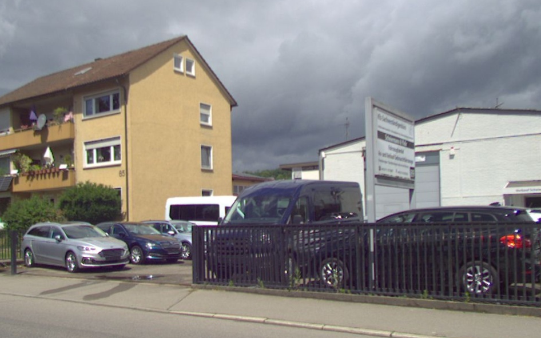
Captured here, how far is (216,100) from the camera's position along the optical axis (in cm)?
3729

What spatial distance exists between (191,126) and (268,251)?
78.4 feet

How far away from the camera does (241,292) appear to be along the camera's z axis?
11592mm

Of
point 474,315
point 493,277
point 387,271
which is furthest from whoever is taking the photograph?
point 387,271

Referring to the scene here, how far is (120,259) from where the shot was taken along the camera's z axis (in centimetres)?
1671

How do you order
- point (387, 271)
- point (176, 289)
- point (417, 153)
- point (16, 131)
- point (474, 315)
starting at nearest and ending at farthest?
point (474, 315) → point (387, 271) → point (176, 289) → point (417, 153) → point (16, 131)

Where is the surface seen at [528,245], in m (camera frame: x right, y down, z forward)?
(4.34, 1.28, 10.40)

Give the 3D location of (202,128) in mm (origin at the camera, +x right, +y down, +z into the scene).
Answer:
(-4299, -2461, 35656)

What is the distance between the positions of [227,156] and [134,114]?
354 inches

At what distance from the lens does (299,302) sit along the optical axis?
10.2 m

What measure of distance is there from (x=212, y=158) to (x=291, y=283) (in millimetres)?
25588

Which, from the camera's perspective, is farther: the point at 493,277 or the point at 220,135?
the point at 220,135

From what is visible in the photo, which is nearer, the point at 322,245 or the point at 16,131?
the point at 322,245

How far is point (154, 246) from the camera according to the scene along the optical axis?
18700 mm

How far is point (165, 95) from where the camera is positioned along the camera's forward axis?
3283 centimetres

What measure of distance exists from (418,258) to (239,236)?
147 inches

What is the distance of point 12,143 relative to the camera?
3492 centimetres

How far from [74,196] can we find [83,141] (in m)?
5.14

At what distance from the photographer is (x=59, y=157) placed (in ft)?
115

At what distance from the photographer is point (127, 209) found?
29921mm

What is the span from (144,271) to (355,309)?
28.5ft

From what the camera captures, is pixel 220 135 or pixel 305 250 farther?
pixel 220 135

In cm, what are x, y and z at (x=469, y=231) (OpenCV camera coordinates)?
(349, 110, 1073)
